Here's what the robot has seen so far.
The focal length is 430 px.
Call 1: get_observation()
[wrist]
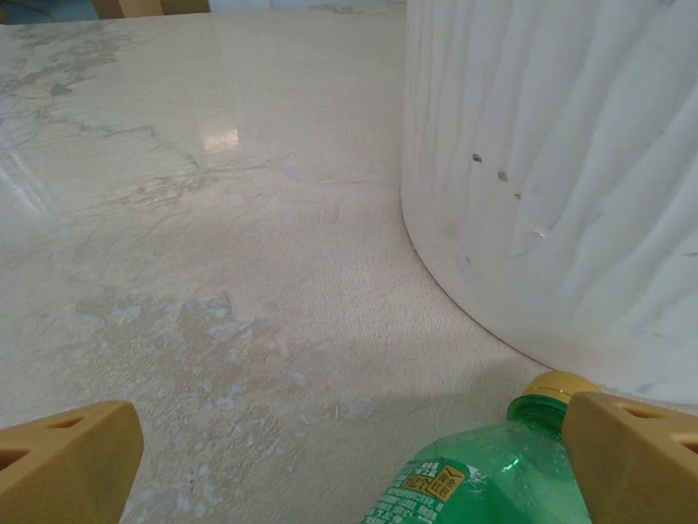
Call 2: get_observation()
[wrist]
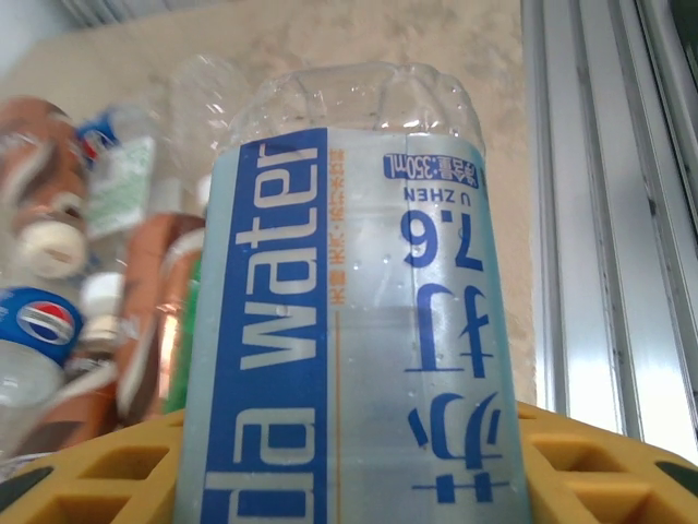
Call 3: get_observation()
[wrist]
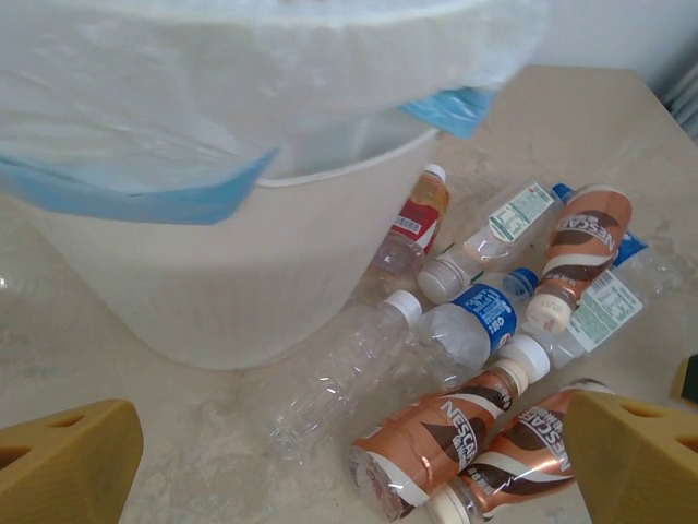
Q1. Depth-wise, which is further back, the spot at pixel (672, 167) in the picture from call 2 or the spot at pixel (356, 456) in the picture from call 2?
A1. The spot at pixel (672, 167) in the picture from call 2

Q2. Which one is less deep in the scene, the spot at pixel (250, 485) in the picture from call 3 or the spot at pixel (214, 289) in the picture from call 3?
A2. The spot at pixel (214, 289) in the picture from call 3

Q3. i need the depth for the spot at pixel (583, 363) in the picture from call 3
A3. 40.3 cm

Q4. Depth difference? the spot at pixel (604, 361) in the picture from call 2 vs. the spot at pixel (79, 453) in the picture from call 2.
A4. 13.8 cm

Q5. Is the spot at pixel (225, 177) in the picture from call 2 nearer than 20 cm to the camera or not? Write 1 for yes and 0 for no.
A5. 1

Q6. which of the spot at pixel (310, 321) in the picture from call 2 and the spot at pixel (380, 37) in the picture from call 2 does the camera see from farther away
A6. The spot at pixel (380, 37) in the picture from call 2

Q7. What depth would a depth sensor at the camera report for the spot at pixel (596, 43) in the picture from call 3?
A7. 66.3 cm

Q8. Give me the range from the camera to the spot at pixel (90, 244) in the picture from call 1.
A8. 22.1 cm

